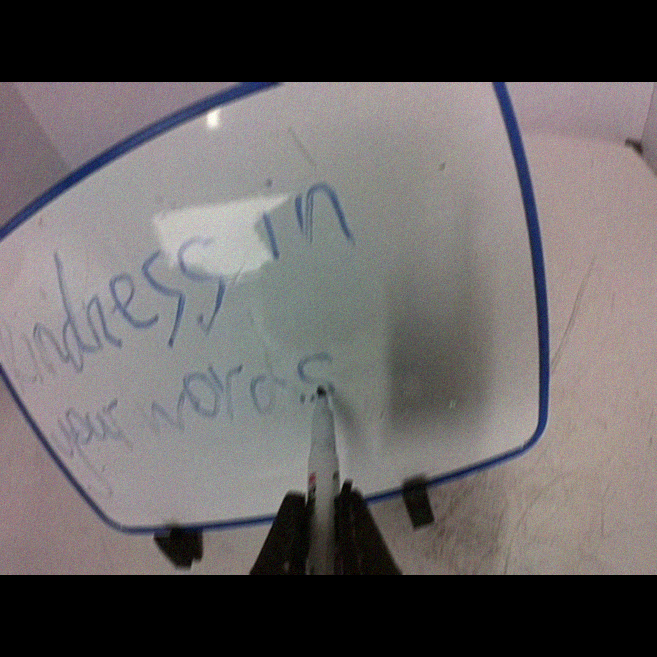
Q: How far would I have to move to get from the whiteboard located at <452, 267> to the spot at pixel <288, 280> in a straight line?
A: 6.6 centimeters
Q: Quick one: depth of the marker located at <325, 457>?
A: 10.7 centimeters
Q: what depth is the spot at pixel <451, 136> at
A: 11.7 centimeters
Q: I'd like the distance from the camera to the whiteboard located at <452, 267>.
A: 13.6 centimeters
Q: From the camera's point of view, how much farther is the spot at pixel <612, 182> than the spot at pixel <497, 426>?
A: 14.0 centimeters
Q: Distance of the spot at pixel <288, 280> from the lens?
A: 13.8 centimeters
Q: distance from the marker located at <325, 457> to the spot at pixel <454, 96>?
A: 14.0 centimeters
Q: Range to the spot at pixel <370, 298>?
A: 14.1 centimeters
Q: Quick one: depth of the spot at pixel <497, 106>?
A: 11.1 centimeters
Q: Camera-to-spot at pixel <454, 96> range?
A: 11.1 centimeters
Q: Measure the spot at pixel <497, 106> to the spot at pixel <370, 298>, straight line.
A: 9.7 centimeters
